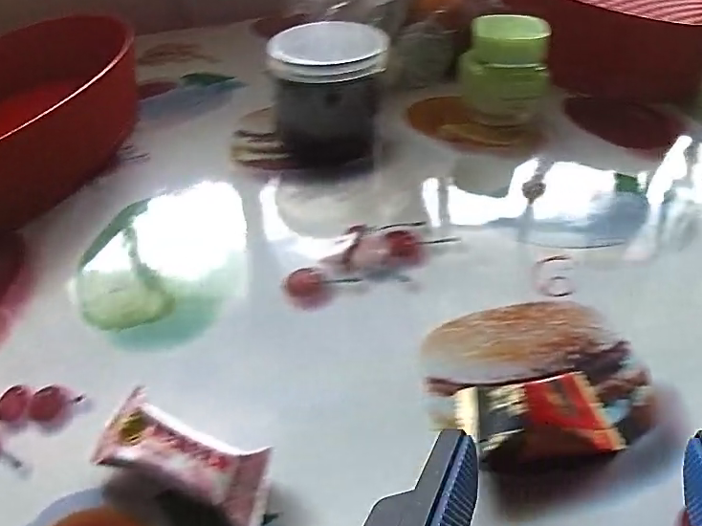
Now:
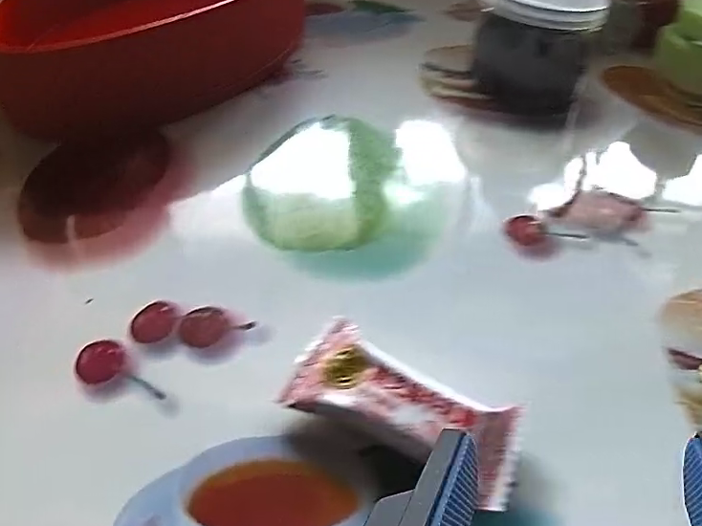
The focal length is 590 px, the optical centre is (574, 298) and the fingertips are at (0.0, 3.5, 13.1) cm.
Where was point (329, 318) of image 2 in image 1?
[130, 386]
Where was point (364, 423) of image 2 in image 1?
[150, 472]
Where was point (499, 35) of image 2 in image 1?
[292, 95]
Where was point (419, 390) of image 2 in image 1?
[185, 441]
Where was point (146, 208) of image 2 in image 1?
[5, 305]
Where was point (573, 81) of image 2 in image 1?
[369, 126]
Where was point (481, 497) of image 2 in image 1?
out of view
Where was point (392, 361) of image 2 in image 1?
[167, 418]
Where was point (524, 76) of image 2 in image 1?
[318, 130]
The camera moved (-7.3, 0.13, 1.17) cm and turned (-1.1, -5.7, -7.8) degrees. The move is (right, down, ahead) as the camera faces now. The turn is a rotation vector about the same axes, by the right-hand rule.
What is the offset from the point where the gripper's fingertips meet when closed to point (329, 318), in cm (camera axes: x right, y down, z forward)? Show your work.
Match in image 1: (130, 386)
Lens distortion: too large to triangulate
Depth by eye: about 18.9 cm
Right of the camera: about -8.4 cm
Down from the camera: about 0.7 cm
From the fingertips = (right, down, depth) - fingertips = (-8.4, 0.7, 18.9) - (0.0, 3.5, 13.1) = (-8.4, -2.8, 5.8) cm
Would closing now pinch that exact spot? no
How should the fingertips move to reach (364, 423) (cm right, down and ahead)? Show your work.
Match in image 1: (150, 472)
Lens distortion: too large to triangulate
Depth by eye: about 15.5 cm
Right of the camera: about -5.9 cm
Down from the camera: about 3.5 cm
From the fingertips = (right, down, depth) - fingertips = (-5.9, 3.5, 15.5) - (0.0, 3.5, 13.1) = (-5.9, 0.0, 2.4) cm
Would closing now pinch that exact spot? no
